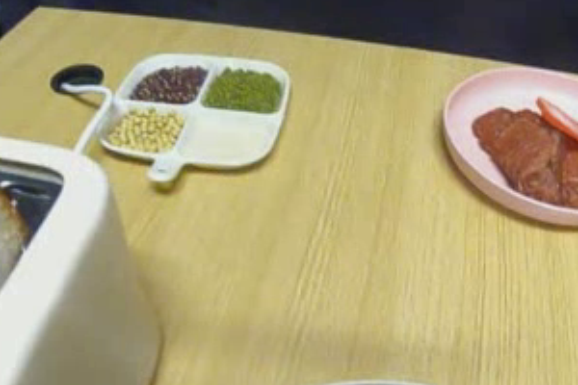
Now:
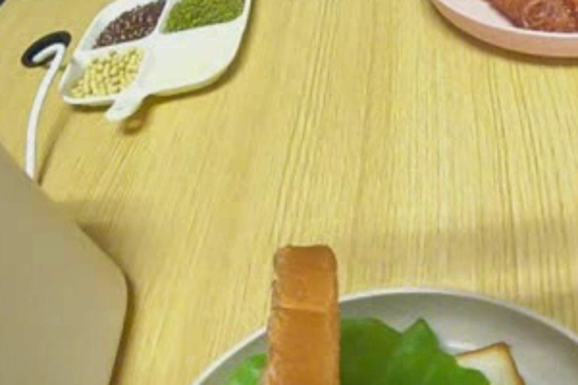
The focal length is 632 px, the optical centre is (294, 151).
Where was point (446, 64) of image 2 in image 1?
[446, 203]
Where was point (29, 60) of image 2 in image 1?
[59, 86]
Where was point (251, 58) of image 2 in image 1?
[281, 152]
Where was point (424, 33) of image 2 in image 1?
[432, 169]
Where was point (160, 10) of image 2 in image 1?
[200, 80]
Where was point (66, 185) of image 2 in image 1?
hidden
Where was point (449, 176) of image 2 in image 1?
[434, 297]
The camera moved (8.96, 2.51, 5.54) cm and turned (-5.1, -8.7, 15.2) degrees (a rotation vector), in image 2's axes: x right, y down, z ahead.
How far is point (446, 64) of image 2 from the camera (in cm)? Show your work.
Same point in image 1: (446, 203)
Lens distortion: too large to triangulate
Depth ≈ 40.3 cm
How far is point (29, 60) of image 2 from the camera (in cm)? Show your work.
Same point in image 1: (59, 86)
Lens distortion: too large to triangulate
Depth ≈ 53.4 cm
